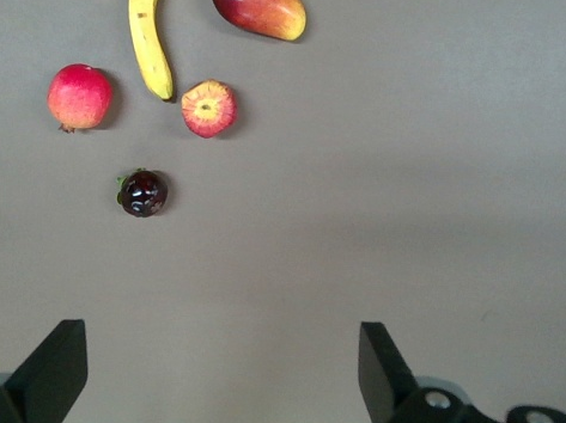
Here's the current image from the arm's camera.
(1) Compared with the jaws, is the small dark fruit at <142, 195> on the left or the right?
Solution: Going by the photo, left.
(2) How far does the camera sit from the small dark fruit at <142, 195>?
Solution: Roughly 58.3 centimetres from the viewpoint.
